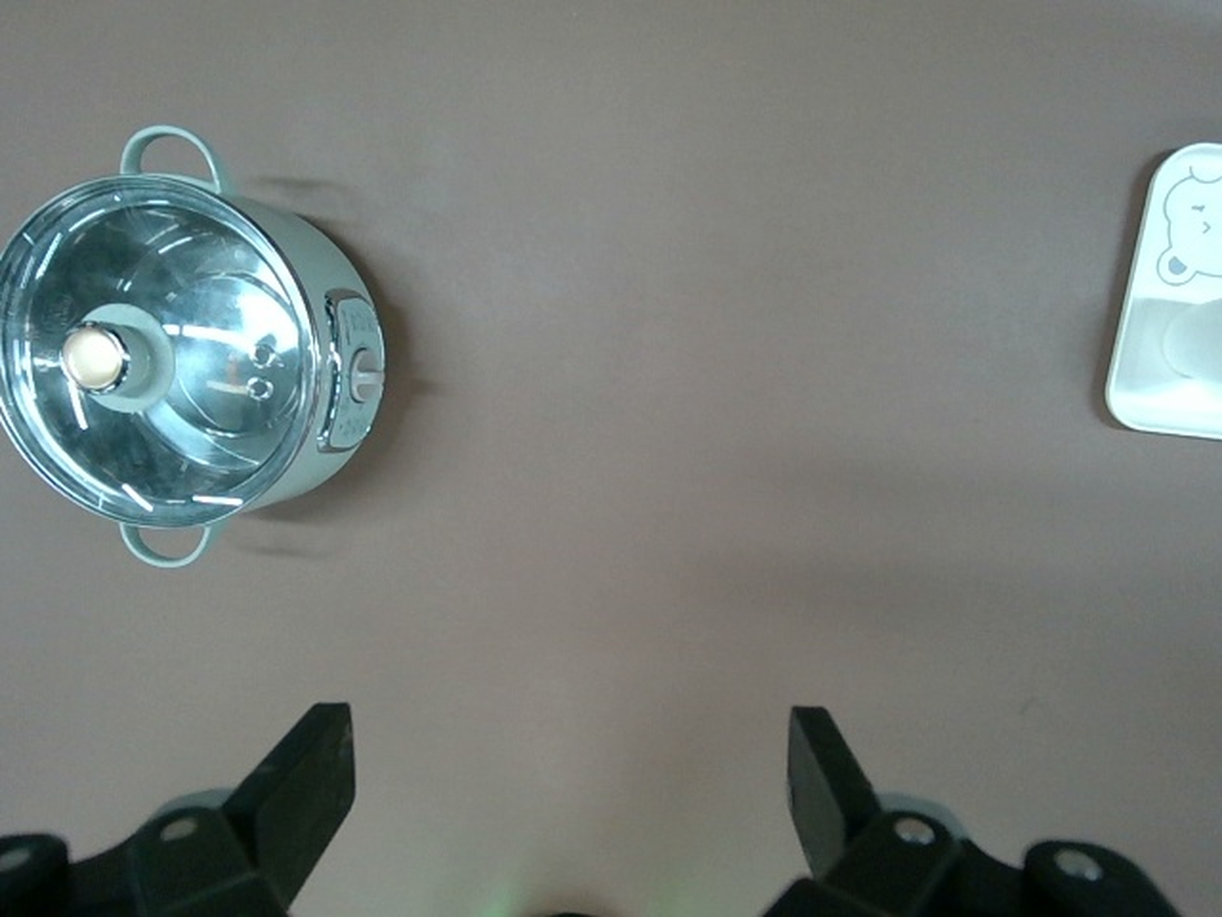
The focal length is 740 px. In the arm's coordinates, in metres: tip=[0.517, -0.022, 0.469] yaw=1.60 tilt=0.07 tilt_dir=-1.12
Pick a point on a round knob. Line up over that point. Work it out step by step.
Round knob: pixel (96, 354)
Spot straight below the gripper: (639, 475)
Gap right in the picture ≈ -0.328 m
Gap up in the picture ≈ 0.104 m
Picture right, in the arm's axes = (cos(yaw), sin(yaw)) = (cos(1.60), sin(1.60)) = (-0.029, 1.000)
Picture up, in the arm's axes = (-sin(yaw), cos(yaw)) = (-1.000, -0.029)
Move = gap right * picture right + gap up * picture up = -0.328 * (-0.029, 1.000) + 0.104 * (-1.000, -0.029) = (-0.094, -0.331) m
Target = tip + move = (0.517, -0.022) + (-0.094, -0.331) = (0.423, -0.353) m
Length of the move = sqrt((-0.094)^2 + (-0.331)^2) = 0.344 m
Lined up before moving (within 0.02 m)? 0.344 >= 0.02, so no
